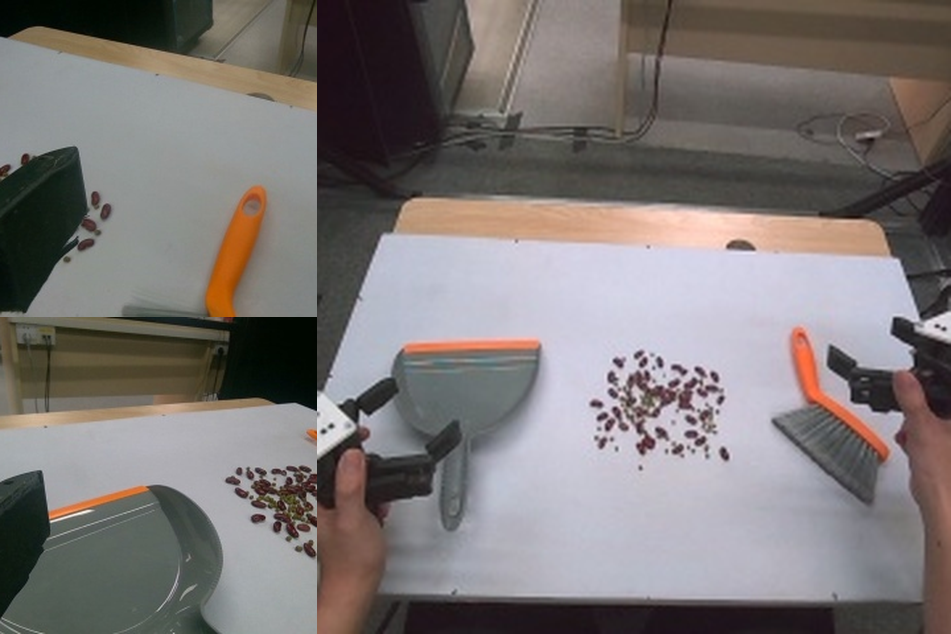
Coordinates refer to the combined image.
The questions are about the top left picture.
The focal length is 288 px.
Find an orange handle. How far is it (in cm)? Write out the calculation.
Pixel: (234, 254)
Endpoints: (221, 247), (250, 255)
Apparent size = √((250 − 221)² + (255 − 247)²) = 30 px
Real size ≈ 2.3 cm
Depth = focal length × real size / apparent size = 288 × 2.3 / 30 = 22.1 cm
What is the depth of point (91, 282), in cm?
22.1
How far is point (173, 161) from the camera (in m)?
0.307
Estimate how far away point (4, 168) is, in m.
0.305
